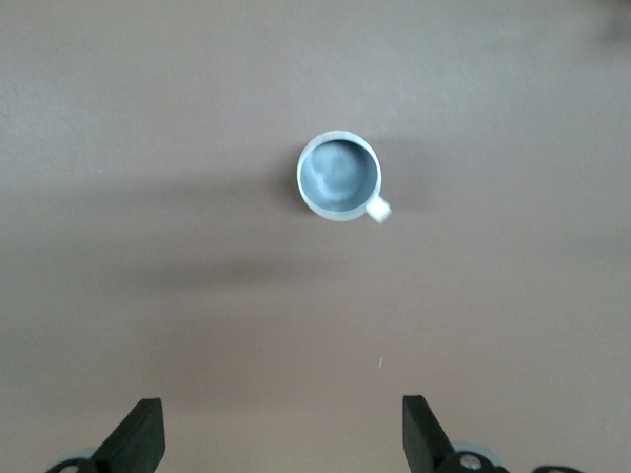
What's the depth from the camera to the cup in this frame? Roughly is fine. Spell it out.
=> Forty-seven centimetres
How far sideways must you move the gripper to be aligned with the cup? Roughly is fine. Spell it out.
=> Right four centimetres
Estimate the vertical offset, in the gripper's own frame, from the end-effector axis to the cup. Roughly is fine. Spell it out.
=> Up thirteen centimetres
